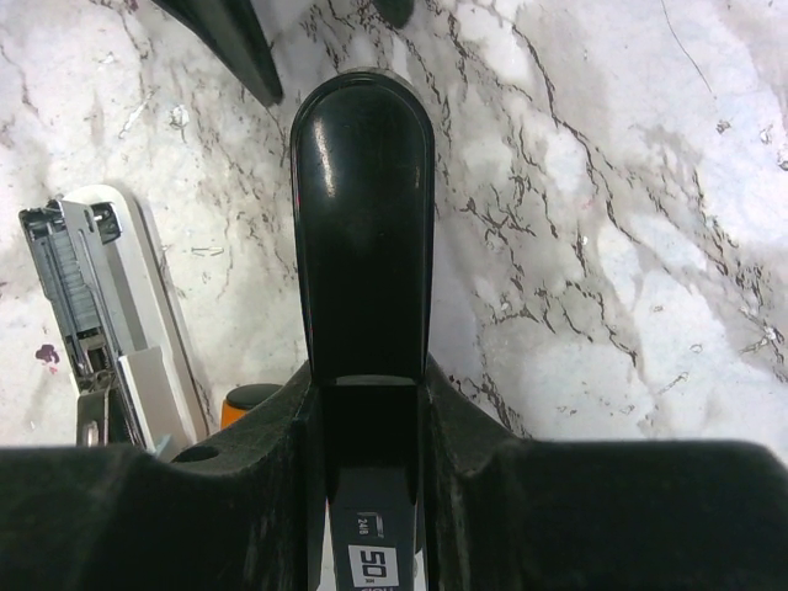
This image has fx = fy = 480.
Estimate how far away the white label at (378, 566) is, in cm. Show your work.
Real size ≈ 1.3 cm
Opposite edges: (351, 566), (397, 566)
Size in pixels = 397 - 351 = 46 px
Distance from the camera = focal length × real size / size in pixels = 480 × 1.3 / 46 = 13.6 cm
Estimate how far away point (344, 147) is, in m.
0.086
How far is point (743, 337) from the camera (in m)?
0.162
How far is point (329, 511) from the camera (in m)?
0.126
